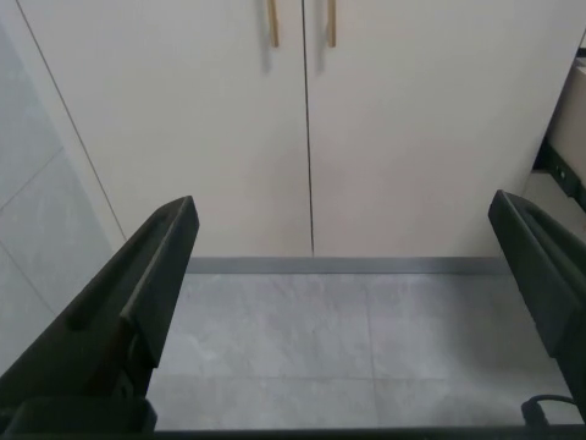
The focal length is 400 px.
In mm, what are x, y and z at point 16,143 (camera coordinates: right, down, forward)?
(-414, -114, 615)

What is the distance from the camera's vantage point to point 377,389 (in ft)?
2.568

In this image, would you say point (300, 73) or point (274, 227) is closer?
point (300, 73)

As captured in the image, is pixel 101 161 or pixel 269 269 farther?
pixel 269 269

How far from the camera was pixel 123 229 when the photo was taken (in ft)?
2.801

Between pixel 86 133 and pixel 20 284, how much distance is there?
0.873 ft

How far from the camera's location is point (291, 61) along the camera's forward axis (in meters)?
0.606

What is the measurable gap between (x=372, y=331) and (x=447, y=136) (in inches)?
17.76

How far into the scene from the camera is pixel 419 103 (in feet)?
2.095

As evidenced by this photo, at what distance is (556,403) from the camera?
0.737m

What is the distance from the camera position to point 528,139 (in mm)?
672

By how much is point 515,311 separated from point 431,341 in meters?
0.224

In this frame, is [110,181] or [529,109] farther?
[110,181]

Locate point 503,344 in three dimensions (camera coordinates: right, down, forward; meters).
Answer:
(0.459, 0.270, 0.832)

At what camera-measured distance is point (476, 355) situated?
32.23 inches

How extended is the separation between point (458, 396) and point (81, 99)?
0.871 meters

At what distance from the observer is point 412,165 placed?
72.0 cm

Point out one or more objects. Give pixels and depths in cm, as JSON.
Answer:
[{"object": "cabinet doors", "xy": [292, 122], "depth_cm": 67.5}, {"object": "grey floor", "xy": [330, 330], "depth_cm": 88.4}]
